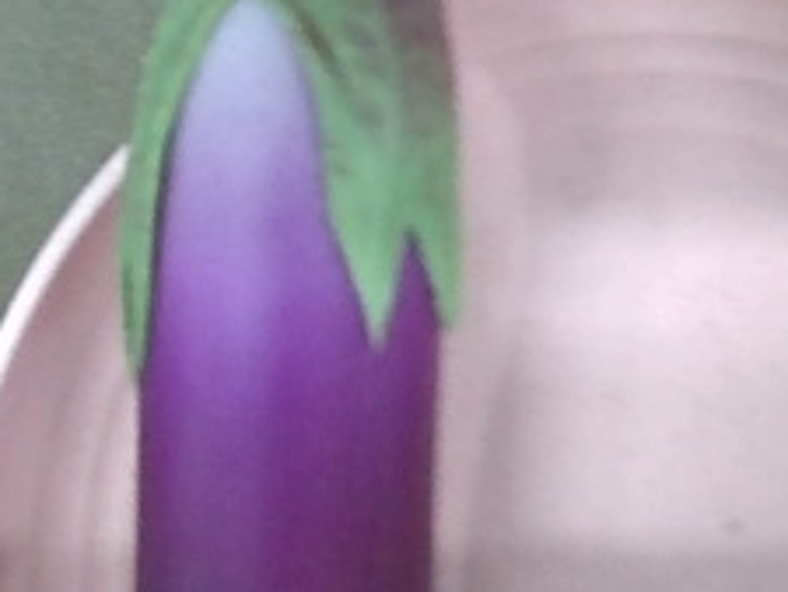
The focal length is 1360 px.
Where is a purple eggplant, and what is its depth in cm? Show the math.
Position in the image: (288, 197)
Endpoints: (141, 411), (432, 411)
Span in pixels = 432 − 141 = 291 px
Real span ≈ 3.0 cm
Depth = focal length × real span ÷ span in pixels = 1360 × 3.0 ÷ 291 = 14.0 cm
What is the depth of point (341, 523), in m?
0.137
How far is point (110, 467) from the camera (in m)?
0.198
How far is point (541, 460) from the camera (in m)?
0.204
